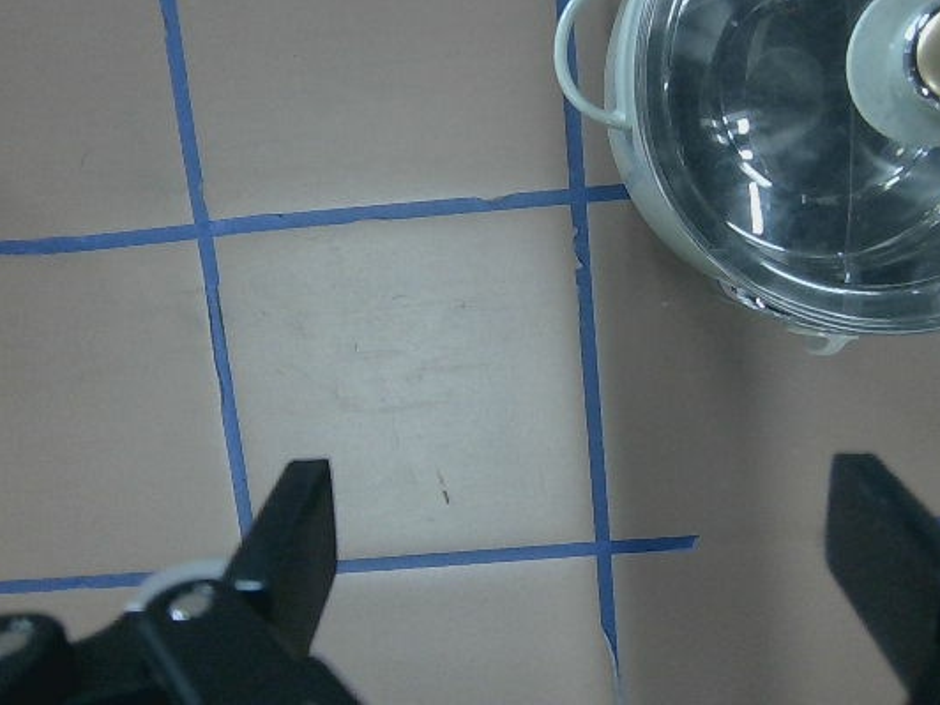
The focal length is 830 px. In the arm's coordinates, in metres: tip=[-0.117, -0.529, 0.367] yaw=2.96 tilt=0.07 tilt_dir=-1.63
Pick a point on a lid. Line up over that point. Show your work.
Lid: at (852, 50)
Spot straight below the gripper: (556, 257)
Offset right in the image ~ 0.120 m
Offset up in the image ~ 0.103 m
Image right, in the arm's axes = (cos(yaw), sin(yaw)) = (cos(2.96), sin(2.96)) = (-0.984, 0.181)
Image up, in the arm's axes = (-sin(yaw), cos(yaw)) = (-0.181, -0.984)
Move = offset right * image right + offset up * image up = 0.120 * (-0.984, 0.181) + 0.103 * (-0.181, -0.984) = (-0.137, -0.080) m
Goal = tip + move = (-0.117, -0.529) + (-0.137, -0.080) = (-0.254, -0.609) m
Length of the move = sqrt((-0.137)**2 + (-0.080)**2) = 0.159 m
Lined up before the move (within 0.02 m)? 0.159 >= 0.02, so no
